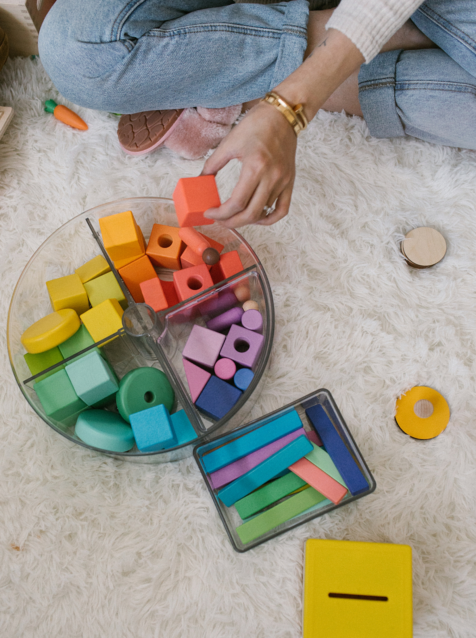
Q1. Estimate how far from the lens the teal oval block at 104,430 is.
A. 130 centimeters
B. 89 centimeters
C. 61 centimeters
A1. C.

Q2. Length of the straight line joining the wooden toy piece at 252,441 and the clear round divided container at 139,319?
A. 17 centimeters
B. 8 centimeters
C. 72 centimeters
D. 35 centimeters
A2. A.

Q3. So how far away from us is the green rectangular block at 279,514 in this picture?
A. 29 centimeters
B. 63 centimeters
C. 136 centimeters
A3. B.

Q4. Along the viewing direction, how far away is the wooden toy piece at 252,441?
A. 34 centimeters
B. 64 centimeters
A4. B.

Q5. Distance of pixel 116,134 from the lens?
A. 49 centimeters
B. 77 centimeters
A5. B.

